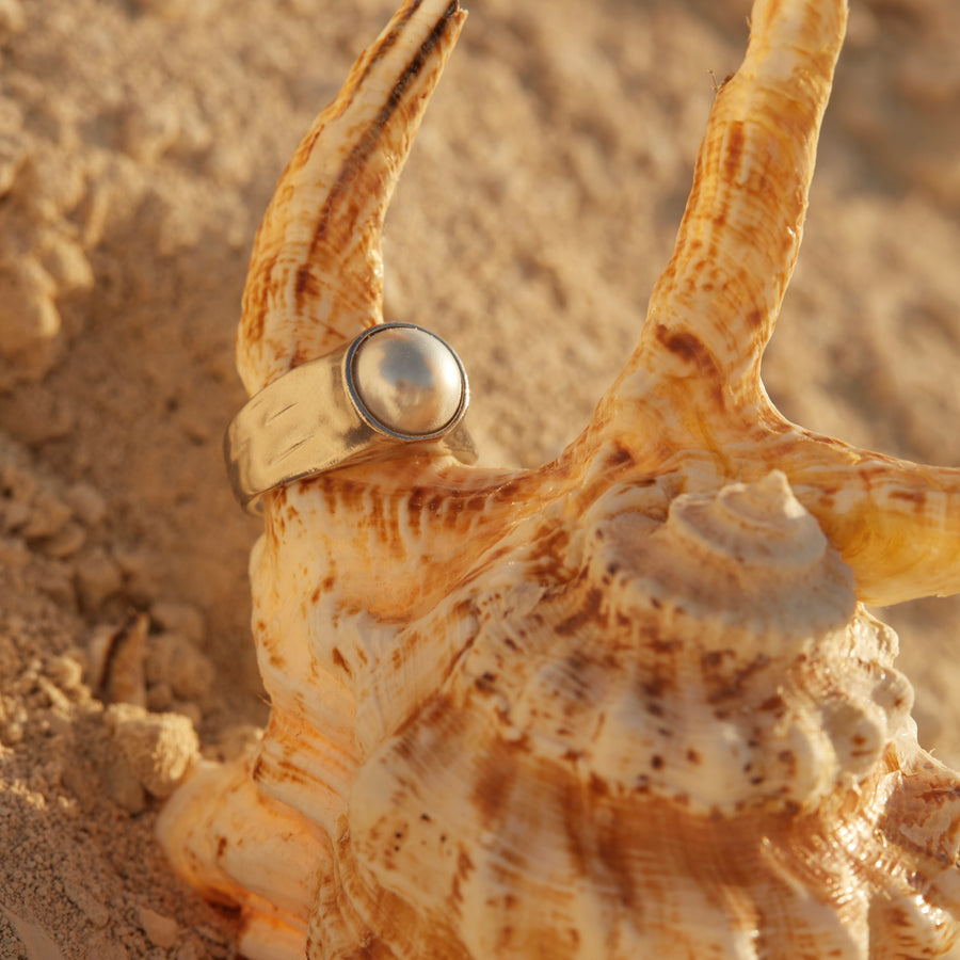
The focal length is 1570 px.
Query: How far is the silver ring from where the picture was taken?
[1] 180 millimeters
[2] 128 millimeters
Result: 2
